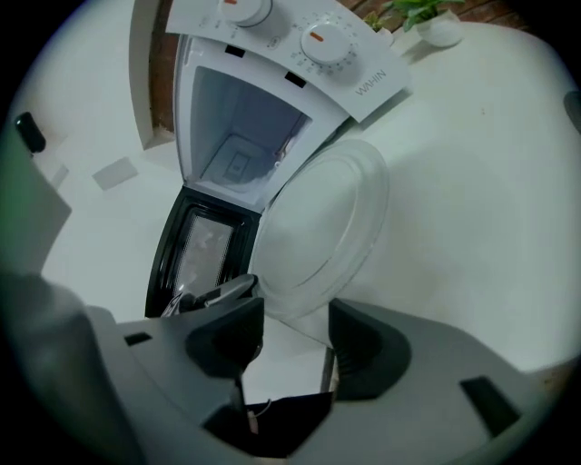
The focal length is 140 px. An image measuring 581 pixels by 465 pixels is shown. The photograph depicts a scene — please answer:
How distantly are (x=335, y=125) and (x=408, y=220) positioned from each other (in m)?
0.161

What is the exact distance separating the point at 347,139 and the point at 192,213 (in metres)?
0.383

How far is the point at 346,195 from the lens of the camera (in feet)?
0.446

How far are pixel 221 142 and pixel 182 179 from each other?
19.1cm

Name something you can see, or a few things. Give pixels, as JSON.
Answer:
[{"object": "potted plant", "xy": [427, 19]}]

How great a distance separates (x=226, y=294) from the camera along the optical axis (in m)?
0.165

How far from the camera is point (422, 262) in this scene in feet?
0.215

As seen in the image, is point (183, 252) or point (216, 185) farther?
point (216, 185)

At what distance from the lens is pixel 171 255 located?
0.859ft

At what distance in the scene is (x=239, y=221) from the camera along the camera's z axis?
370 millimetres

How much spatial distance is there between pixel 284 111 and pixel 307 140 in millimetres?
281

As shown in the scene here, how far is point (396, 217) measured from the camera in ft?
0.299

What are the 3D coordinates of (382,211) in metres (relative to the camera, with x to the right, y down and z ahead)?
(0.072, -0.017, 0.102)

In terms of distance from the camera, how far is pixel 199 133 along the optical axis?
0.203m

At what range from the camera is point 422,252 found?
6.7 cm

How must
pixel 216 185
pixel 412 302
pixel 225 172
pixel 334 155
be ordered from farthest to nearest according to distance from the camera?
pixel 225 172 → pixel 216 185 → pixel 334 155 → pixel 412 302

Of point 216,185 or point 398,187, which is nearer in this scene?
point 398,187

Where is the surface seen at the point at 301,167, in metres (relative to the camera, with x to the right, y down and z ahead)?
(0.011, -0.121, 0.247)
